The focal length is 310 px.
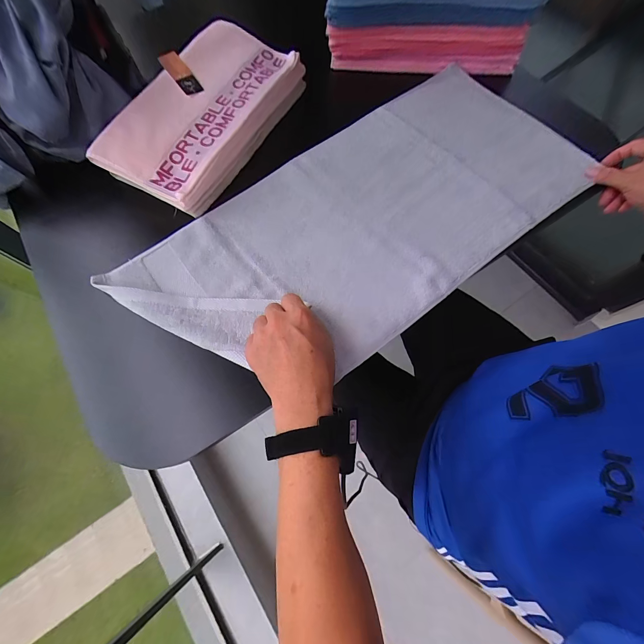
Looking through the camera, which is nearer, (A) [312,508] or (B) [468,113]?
(A) [312,508]

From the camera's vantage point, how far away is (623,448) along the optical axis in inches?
7.44

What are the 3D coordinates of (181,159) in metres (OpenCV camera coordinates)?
(-0.209, -0.241, 0.462)

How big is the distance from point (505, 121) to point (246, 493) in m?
1.149

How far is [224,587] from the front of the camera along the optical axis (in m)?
0.798

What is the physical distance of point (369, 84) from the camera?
0.637 m

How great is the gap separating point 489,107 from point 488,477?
63.3 cm

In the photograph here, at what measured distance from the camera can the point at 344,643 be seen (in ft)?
0.703

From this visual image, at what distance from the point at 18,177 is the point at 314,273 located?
1.565 ft

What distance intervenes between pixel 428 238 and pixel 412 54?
405mm

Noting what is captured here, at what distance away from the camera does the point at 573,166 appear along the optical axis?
493 millimetres

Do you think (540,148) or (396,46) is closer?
(540,148)

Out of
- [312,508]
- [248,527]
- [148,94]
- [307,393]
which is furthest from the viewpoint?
[248,527]

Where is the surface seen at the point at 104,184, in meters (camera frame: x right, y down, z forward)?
(-0.379, -0.239, 0.541)

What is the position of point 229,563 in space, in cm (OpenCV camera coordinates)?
(-24.2, 63.2, 81.2)

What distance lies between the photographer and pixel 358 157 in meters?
0.515

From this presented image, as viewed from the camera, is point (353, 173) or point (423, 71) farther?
point (423, 71)

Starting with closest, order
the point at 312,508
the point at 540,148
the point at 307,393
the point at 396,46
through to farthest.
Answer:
the point at 312,508
the point at 307,393
the point at 540,148
the point at 396,46

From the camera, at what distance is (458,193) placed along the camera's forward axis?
48.2 cm

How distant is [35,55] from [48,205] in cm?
24.0

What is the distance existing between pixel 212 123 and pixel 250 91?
3.39 inches

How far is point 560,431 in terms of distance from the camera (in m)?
0.253

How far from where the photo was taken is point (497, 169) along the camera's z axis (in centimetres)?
50.2
